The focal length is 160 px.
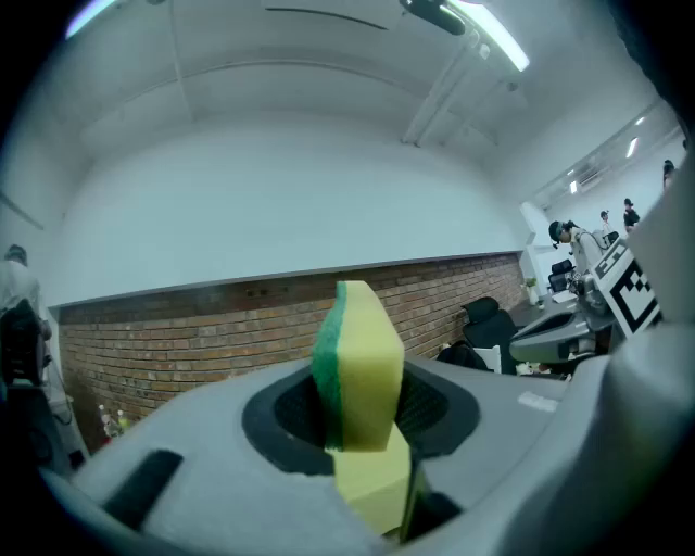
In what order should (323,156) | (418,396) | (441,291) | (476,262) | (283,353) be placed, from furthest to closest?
(476,262) > (441,291) > (323,156) > (283,353) > (418,396)

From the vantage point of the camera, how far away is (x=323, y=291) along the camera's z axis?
0.914 metres

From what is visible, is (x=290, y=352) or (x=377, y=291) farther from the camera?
(x=377, y=291)

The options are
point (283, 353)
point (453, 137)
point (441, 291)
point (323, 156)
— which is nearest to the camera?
point (283, 353)

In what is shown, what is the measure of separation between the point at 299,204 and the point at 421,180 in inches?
43.34

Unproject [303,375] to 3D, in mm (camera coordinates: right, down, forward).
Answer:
(-26, 53, 78)

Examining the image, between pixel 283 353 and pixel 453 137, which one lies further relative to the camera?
pixel 453 137

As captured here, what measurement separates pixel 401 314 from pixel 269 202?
3.389ft

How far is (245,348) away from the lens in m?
0.711

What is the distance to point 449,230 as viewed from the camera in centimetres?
119.7

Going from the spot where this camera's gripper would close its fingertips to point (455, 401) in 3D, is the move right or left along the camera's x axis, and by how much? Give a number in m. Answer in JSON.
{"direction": "right", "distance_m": 0.033}

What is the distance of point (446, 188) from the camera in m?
1.383

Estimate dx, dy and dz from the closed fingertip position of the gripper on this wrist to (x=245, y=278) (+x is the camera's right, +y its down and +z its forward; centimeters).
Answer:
(-50.6, -4.2, 58.2)

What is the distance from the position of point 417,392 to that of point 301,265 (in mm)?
767

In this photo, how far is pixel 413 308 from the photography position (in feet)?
3.477

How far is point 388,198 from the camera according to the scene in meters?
1.071

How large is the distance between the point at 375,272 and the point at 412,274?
11.54 inches

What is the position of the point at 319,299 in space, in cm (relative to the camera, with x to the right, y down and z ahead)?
(-18.0, 12.9, 89.8)

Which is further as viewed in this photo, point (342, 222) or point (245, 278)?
point (342, 222)

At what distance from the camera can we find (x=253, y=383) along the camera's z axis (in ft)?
0.211

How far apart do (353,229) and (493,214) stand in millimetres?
1995

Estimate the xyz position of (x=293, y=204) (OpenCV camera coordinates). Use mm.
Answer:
(-325, -399, 843)

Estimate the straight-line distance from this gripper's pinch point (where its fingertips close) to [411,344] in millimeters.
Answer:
1026

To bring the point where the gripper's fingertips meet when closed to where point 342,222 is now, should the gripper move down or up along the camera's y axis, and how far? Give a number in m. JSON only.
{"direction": "up", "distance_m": 0.362}

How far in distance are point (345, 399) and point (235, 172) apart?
1228mm

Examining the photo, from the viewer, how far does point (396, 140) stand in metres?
1.368

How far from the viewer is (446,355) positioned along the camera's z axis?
754mm
